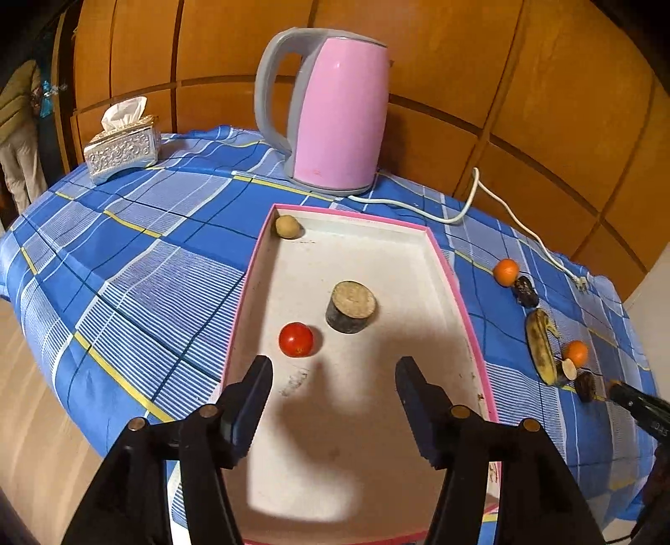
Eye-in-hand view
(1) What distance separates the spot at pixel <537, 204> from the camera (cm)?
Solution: About 41.8 centimetres from the camera.
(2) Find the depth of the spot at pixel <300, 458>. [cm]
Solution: Roughly 14.0 centimetres.
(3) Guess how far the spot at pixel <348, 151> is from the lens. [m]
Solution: Roughly 0.310 metres from the viewpoint.
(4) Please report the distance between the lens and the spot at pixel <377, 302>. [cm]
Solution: Around 23.9 centimetres.
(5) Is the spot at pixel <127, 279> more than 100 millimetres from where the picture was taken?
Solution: yes
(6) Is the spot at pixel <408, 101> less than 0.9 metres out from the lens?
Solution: yes
